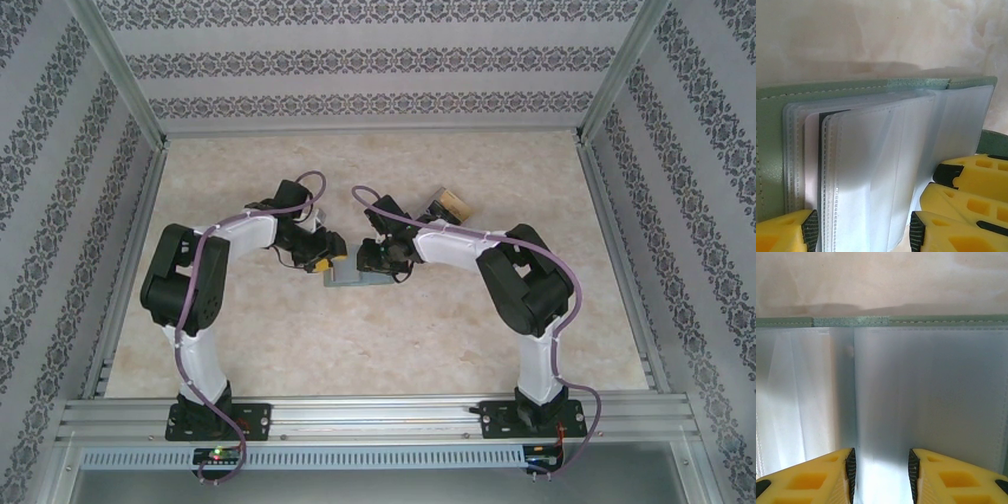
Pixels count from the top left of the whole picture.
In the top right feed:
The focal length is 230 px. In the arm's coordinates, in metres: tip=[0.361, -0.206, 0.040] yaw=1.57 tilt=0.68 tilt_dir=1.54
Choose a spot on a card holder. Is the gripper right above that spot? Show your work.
Card holder: pixel (765, 158)
Going straight down, the gripper lands at: (849, 207)
Offset right in the image ≈ -0.026 m
Offset up in the image ≈ 0.029 m
Image right, in the arm's axes = (cos(yaw), sin(yaw)) = (cos(1.57), sin(1.57)) = (0.001, 1.000)
Image up, in the arm's axes = (-sin(yaw), cos(yaw)) = (-1.000, 0.001)
Move = offset right · image right + offset up · image up = -0.026 · (0.001, 1.000) + 0.029 · (-1.000, 0.001) = (-0.029, -0.026) m
Goal = tip + move = (0.361, -0.206) + (-0.029, -0.026) = (0.332, -0.232) m
Length of the move = √((-0.029)² + (-0.026)²) = 0.039 m
Lined up (within 0.02 m)? 0.039 ≥ 0.02, so no
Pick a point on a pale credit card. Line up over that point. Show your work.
Pale credit card: pixel (812, 170)
Going straight down, the gripper lands at: (849, 207)
Offset right in the image ≈ -0.013 m
Offset up in the image ≈ 0.023 m
Image right, in the arm's axes = (cos(yaw), sin(yaw)) = (cos(1.57), sin(1.57)) = (0.001, 1.000)
Image up, in the arm's axes = (-sin(yaw), cos(yaw)) = (-1.000, 0.001)
Move = offset right · image right + offset up · image up = -0.013 · (0.001, 1.000) + 0.023 · (-1.000, 0.001) = (-0.023, -0.013) m
Goal = tip + move = (0.361, -0.206) + (-0.023, -0.013) = (0.338, -0.219) m
Length of the move = √((-0.023)² + (-0.013)²) = 0.026 m
Lined up to begin with (within 0.02 m)? 0.026 ≥ 0.02, so no
